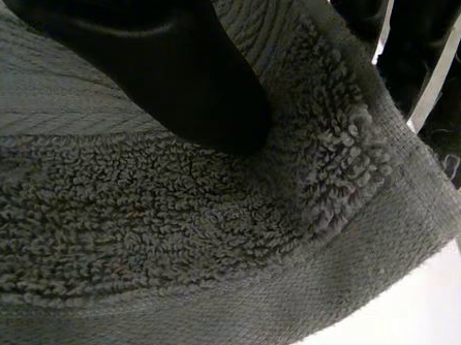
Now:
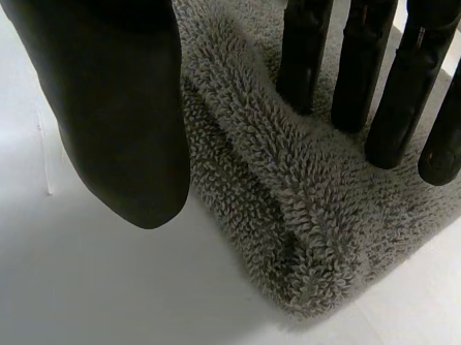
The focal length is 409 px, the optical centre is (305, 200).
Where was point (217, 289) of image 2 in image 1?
out of view
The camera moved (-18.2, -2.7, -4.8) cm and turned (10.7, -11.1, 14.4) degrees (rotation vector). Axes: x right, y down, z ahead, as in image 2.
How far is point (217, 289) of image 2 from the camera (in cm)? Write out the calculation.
Match in image 1: out of view, so can't triangulate
Estimated depth: about 17.7 cm
